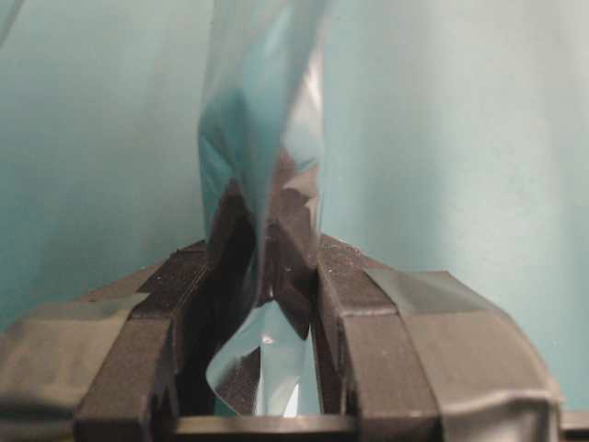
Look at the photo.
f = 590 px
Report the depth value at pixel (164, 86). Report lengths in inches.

8.7 inches or so.

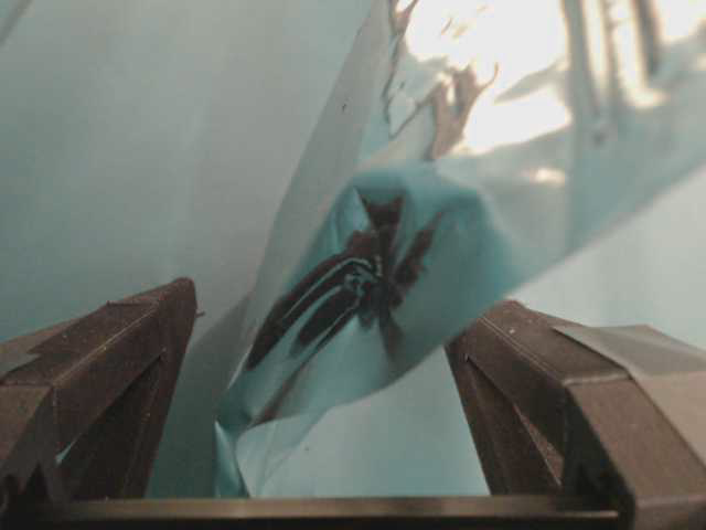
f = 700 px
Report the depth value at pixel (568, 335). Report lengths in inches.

4.0 inches or so.

